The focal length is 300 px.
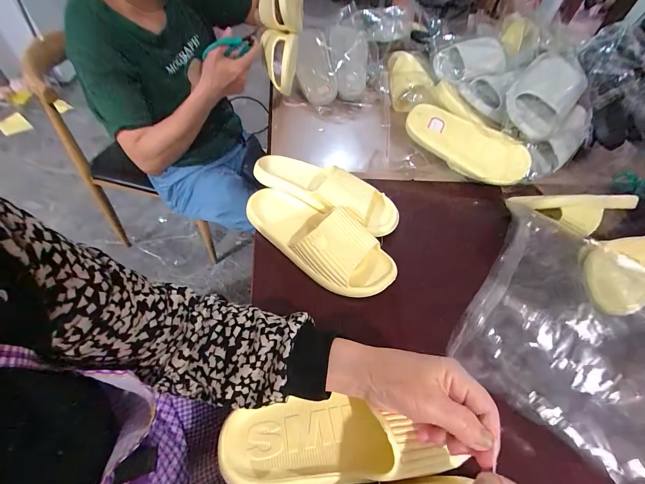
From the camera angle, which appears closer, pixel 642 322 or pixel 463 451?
pixel 463 451

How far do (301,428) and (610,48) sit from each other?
3.283ft

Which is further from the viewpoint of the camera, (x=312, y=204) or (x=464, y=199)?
(x=464, y=199)

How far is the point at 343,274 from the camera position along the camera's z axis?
1.315ft

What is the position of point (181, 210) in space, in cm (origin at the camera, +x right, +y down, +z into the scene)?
(-46.0, -10.4, 96.5)

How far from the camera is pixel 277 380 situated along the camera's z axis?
10.83 inches

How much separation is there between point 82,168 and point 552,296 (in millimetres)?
1324

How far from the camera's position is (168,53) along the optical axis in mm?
650

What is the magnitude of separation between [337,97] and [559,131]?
487 millimetres

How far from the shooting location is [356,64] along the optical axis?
0.753m

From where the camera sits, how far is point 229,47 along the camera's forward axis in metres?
0.564

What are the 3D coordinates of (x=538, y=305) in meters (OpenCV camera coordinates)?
(0.283, 0.083, 0.386)

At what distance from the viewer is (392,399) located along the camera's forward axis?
0.817ft

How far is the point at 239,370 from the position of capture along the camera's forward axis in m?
0.288

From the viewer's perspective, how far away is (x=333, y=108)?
719 mm

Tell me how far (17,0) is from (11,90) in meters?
0.501

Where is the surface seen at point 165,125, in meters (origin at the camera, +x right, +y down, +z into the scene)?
(-0.339, -0.252, 0.636)

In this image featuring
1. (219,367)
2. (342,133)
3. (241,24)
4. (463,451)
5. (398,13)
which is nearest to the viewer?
(463,451)

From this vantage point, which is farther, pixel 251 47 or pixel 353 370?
pixel 251 47

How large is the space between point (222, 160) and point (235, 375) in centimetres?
81.0

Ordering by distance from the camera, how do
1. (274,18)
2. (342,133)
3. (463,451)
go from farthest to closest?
(342,133) → (274,18) → (463,451)

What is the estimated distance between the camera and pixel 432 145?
59.5 cm

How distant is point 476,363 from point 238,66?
632mm
